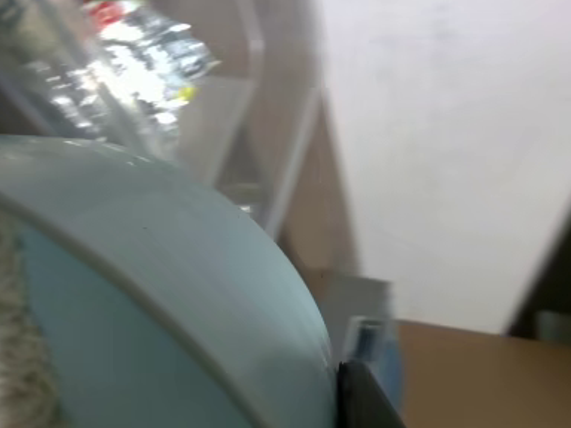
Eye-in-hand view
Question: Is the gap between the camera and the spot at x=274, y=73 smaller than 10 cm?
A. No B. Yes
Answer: A

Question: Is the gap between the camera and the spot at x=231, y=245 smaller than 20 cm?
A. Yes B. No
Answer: A

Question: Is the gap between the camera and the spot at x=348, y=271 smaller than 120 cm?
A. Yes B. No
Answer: A

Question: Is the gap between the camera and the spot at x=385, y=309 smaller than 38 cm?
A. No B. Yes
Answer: A

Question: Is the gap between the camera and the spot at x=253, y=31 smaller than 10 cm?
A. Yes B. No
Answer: B

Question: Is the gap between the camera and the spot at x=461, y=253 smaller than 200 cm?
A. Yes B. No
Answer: A

